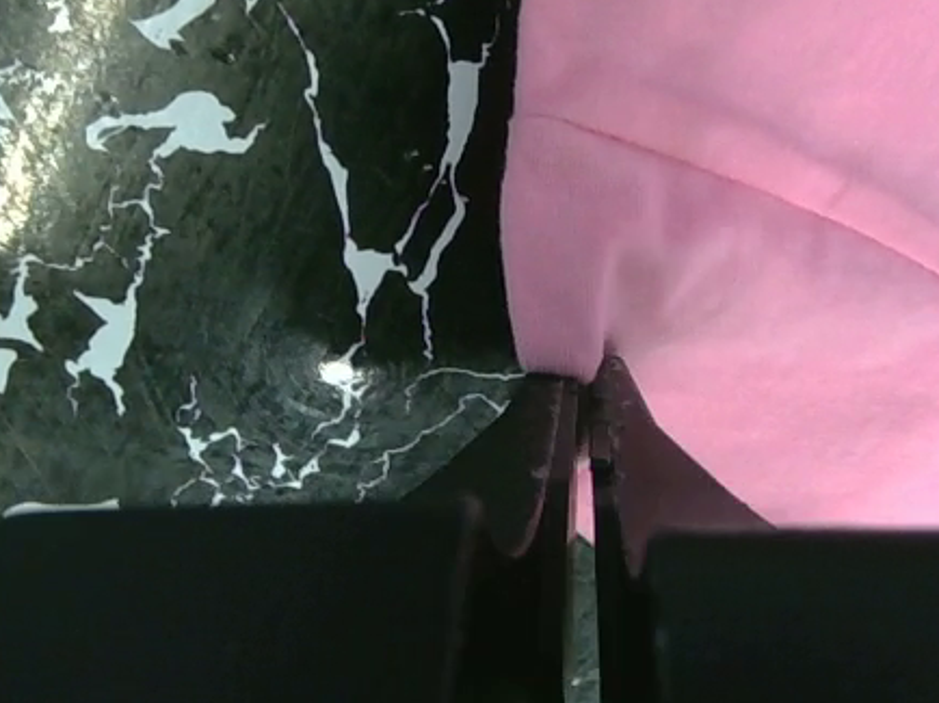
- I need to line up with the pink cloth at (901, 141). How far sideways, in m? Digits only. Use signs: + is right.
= 0.056
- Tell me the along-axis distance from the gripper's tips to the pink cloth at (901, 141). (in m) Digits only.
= 0.035
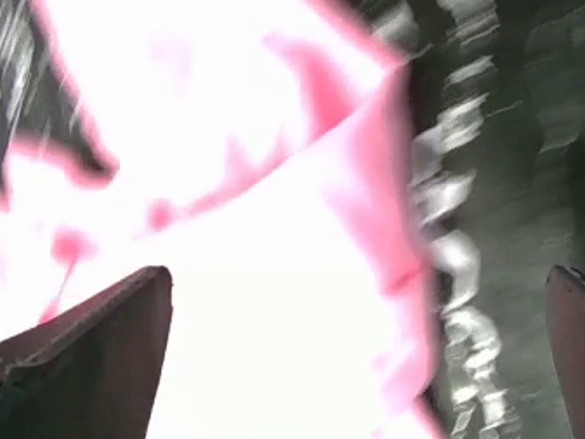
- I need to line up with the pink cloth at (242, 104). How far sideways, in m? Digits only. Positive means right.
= -0.056
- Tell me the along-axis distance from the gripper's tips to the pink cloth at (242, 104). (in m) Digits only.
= 0.163
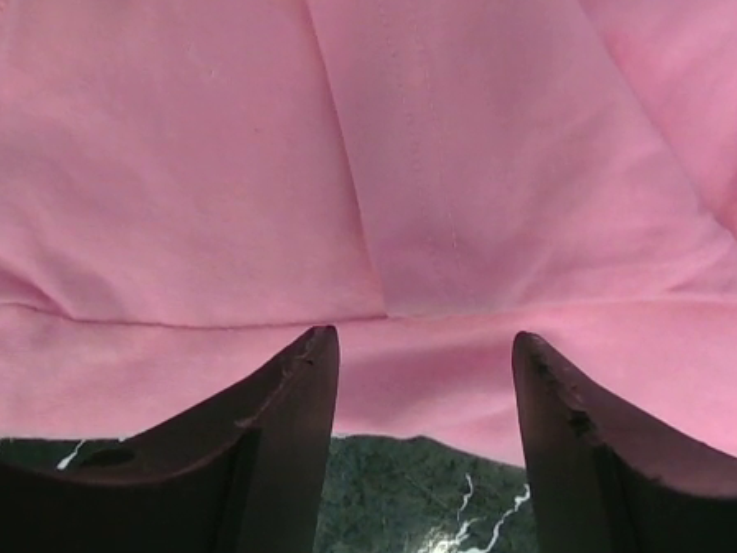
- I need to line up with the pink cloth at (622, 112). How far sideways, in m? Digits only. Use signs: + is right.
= 0.049
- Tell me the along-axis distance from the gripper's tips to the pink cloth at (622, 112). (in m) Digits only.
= 0.051
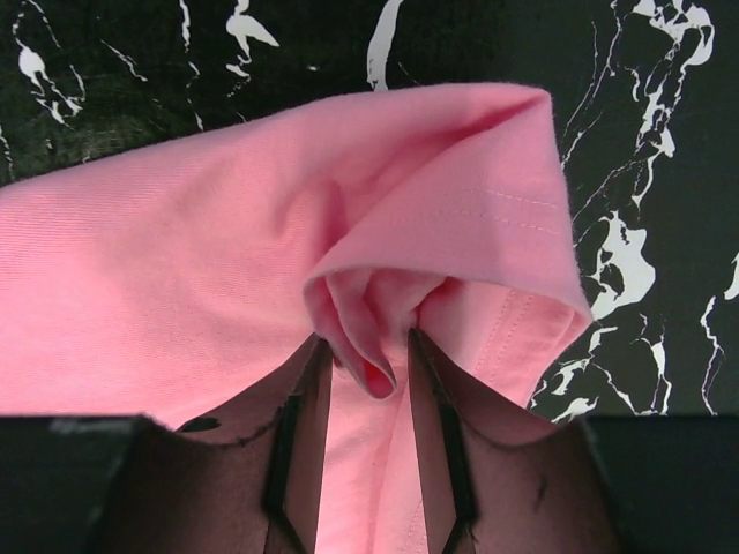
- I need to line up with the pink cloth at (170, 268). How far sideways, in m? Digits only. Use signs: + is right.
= -0.060
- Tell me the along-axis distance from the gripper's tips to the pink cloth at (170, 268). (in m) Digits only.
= 0.009
